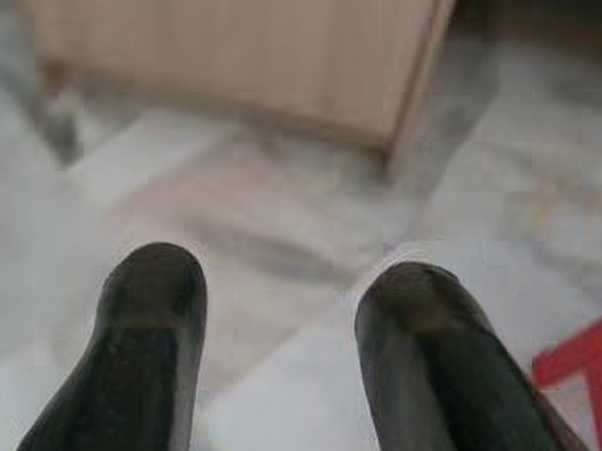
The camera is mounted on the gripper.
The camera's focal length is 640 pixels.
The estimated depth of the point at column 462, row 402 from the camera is 6.8 cm.
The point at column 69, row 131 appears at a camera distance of 94.4 cm.
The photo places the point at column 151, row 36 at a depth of 83.4 cm.
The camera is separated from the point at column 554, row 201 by 94.0 cm.
